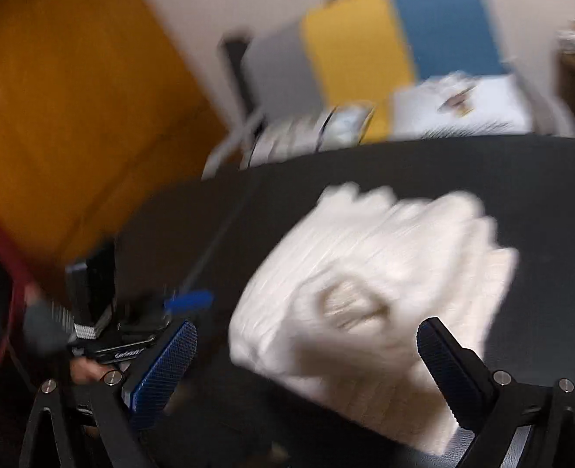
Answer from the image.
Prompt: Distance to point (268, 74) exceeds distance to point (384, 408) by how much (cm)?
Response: Roughly 92.5 cm farther from the camera.

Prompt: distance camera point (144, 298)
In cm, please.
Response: The camera is 29.6 cm from point (144, 298).

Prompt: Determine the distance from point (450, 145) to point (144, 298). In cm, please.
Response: Somewhere around 56.9 cm.

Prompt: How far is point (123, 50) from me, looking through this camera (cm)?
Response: It's roughly 104.5 cm from the lens.

